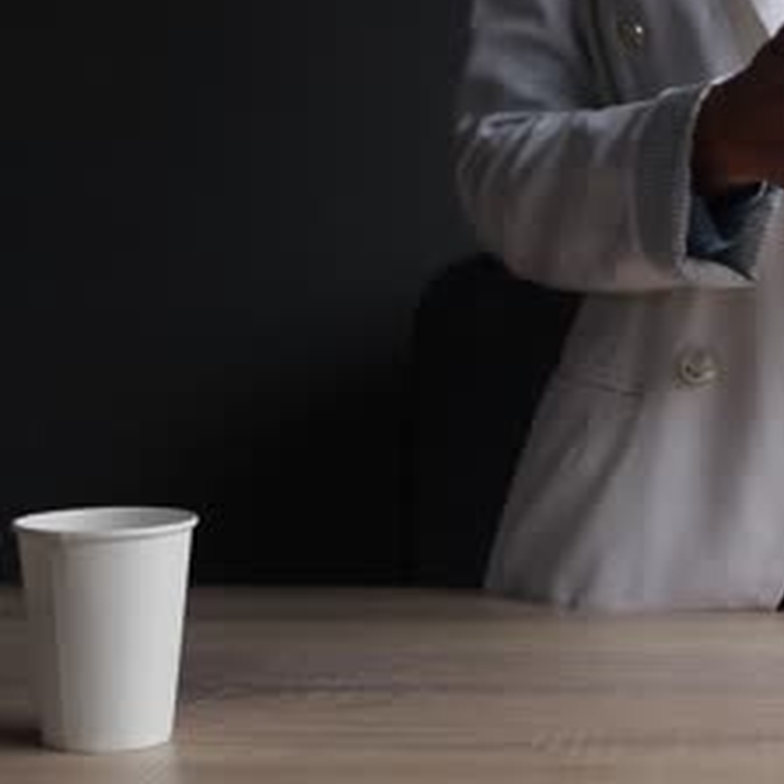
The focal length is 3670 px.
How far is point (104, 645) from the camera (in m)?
1.37
